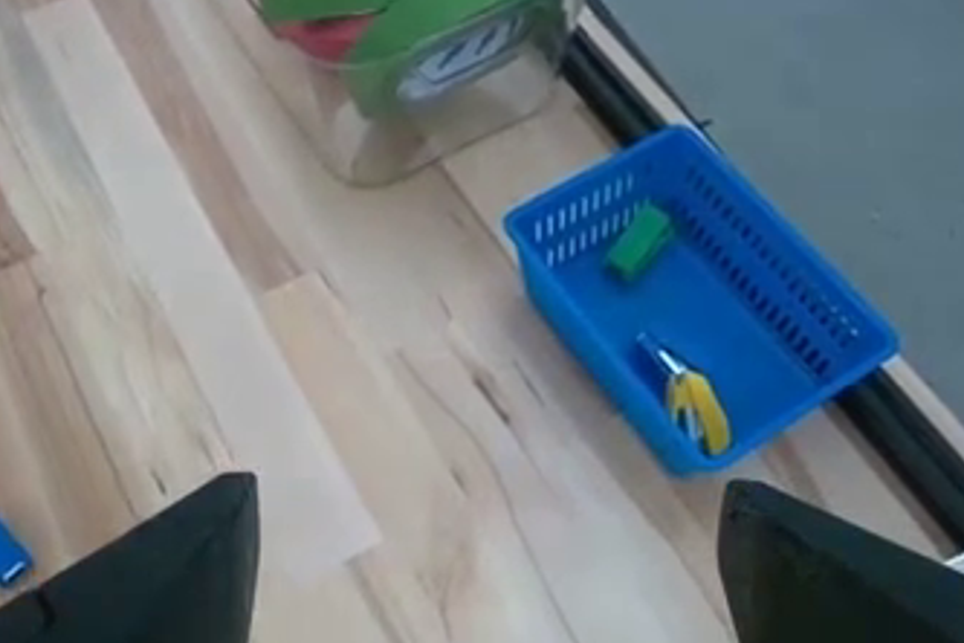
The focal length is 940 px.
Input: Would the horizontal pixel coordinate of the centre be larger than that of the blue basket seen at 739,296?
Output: no
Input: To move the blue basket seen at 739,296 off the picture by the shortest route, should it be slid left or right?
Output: right
